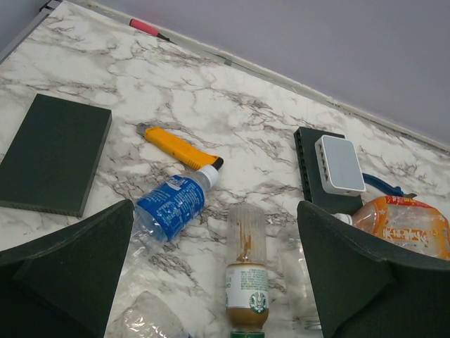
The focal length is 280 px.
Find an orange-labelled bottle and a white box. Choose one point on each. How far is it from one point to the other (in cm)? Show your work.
Orange-labelled bottle: at (404, 225), depth: about 44.1 cm
White box: at (341, 165), depth: about 46.6 cm
Difference across the image: about 13.5 cm
Depth difference = 46.6 - 44.1 = 2.5 cm
Straight-line distance = sqrt(difference across the image^2 + depth difference^2) = sqrt(13.5^2 + 2.5^2) = 13.7 cm
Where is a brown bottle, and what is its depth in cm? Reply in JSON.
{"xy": [246, 282], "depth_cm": 32.4}
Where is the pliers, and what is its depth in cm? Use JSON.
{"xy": [383, 186], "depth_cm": 52.3}
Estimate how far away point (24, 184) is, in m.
0.323
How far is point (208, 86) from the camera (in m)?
0.521
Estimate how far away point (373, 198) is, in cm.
51.8
